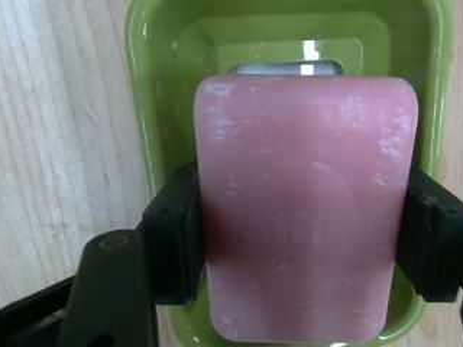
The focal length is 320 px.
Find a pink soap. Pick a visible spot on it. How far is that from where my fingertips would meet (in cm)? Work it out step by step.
Where the fingertips would meet: at (302, 191), depth ~ 11.2 cm
Pink soap: at (306, 138), depth ~ 6.3 cm
Ahead = object depth - fingertip depth = 6.3 - 11.2 = -4.9 cm
Right of the fingertips ~ -0.3 cm
Down from the fingertips ~ -1.4 cm
Distance = sqrt(ahead**2 + right**2 + down**2) = sqrt((-4.9)**2 + (-0.3)**2 + (-1.4)**2) = 5.1 cm
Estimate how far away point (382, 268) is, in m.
0.073
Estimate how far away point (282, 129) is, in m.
0.063
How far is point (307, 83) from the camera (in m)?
0.063
